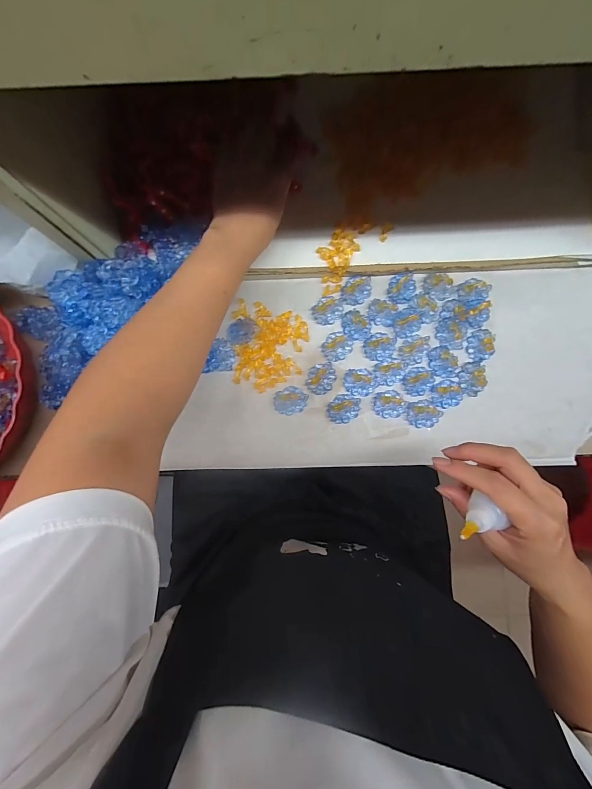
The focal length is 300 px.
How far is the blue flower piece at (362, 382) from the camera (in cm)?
34.5
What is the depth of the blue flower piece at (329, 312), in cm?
35.0
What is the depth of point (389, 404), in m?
0.341
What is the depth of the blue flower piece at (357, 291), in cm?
35.2
